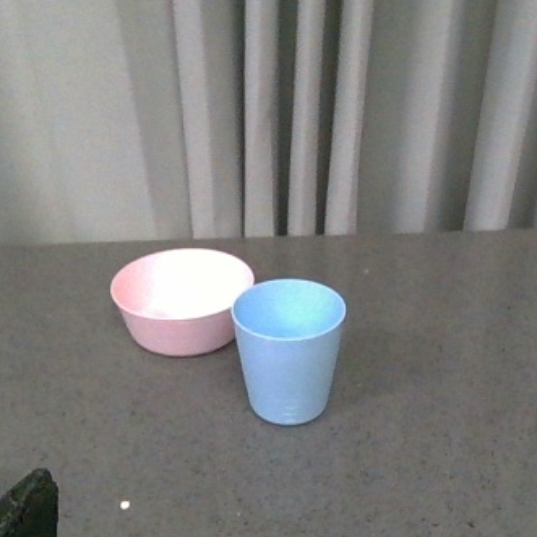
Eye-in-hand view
What is the depth gap between the gripper fingertips and the cup at 287,320, along the approach direction only in centimeters? Reply in plain English.
The approach depth from the fingertips to the cup at 287,320 is about 33.8 centimeters.
